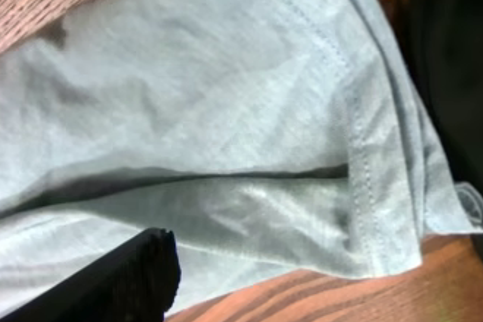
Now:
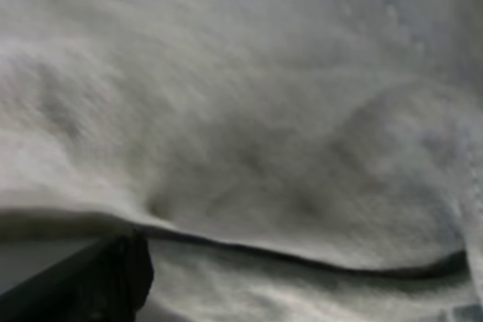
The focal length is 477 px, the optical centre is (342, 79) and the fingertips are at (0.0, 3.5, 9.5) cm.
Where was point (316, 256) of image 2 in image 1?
[277, 169]
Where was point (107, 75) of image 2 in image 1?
[172, 84]
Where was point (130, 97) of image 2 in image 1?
[183, 93]
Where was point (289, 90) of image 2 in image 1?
[259, 82]
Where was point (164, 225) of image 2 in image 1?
[195, 170]
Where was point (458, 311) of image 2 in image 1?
[347, 199]
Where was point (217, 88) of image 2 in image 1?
[226, 84]
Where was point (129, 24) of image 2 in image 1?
[191, 51]
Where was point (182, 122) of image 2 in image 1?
[209, 103]
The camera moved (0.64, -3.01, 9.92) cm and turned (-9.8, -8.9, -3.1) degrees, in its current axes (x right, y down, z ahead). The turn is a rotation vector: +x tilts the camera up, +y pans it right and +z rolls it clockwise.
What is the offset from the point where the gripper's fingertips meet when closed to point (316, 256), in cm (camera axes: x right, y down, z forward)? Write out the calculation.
Same point in image 1: (277, 169)
Lens distortion: small
Without the rotation = (277, 169) rotated by (9.8, 8.9, 3.1) degrees = (350, 84)
Disparity in y = 84 − 256 = -172 px
Pixels from centre = 84 − 79 = 5 px
Depth = (focal length × move down − pixels from centre × move ahead) / disparity = (477 × (-3.01) − 5 × 9.92) / (-172) = (-1435.77 − 49.6) / (-172) = -1485.37 / (-172) = 8.6 cm
Right of the camera = (x − centre x) × depth / focal length = (316 − 342) × 8.6 / 477 = -0.5 cm
Down from the camera = (y − centre y) × depth / focal length = (256 − 79) × 8.6 / 477 = 3.2 cm
Offset = (right, down, depth) − fingertips = (-0.5, 3.2, 8.6) − (0.0, 3.5, 9.5) = (-0.5, -0.3, -0.9) cm
Would the fingertips close on that exact spot? yes
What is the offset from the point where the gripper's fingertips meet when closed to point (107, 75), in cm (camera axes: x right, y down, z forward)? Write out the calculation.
Same point in image 1: (172, 84)
Lens distortion: small
Without the rotation = (172, 84) rotated by (9.8, 8.9, 3.1) degrees = (252, -4)
Disparity in x = 252 − 107 = 145 px
Pixels from centre = 252 − 342 = -90 px
Depth = (focal length × move right − pixels from centre × move ahead) / disparity = (477 × 0.64 − (-90) × 9.92) / 145 = (305.28 − (-892.8)) / 145 = 1198.08 / 145 = 8.3 cm
Right of the camera = (x − centre x) × depth / focal length = (107 − 342) × 8.3 / 477 = -4.1 cm
Down from the camera = (y − centre y) × depth / focal length = (75 − 79) × 8.3 / 477 = -0.1 cm
Offset = (right, down, depth) − fingertips = (-4.1, -0.1, 8.3) − (0.0, 3.5, 9.5) = (-4.1, -3.6, -1.2) cm
Would the fingertips close on that exact spot? no
